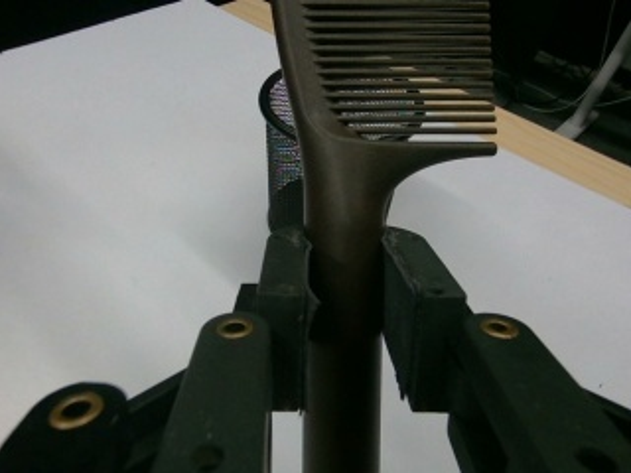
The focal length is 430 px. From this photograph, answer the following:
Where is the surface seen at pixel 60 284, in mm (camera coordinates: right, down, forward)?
(-156, 29, 257)

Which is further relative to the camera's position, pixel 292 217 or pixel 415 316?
pixel 292 217

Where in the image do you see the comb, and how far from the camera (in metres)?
(353, 148), 0.078 metres

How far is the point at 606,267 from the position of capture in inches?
11.53

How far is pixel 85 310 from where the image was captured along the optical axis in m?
0.246

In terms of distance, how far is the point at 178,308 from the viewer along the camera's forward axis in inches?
9.91

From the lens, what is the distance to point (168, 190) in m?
0.316

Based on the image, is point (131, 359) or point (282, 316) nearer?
point (282, 316)

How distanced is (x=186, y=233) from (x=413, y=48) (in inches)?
9.29

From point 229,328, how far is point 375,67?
2.17 inches

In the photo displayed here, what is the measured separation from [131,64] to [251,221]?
0.837 feet

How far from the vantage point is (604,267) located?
0.960ft

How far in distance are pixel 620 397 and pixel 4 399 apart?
32.2 centimetres

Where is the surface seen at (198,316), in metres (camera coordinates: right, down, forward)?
(-0.069, 0.047, 0.249)

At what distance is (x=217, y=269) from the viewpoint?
0.272 metres

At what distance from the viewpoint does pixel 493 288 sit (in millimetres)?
276

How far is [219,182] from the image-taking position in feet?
1.068

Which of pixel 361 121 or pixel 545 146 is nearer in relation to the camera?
pixel 361 121
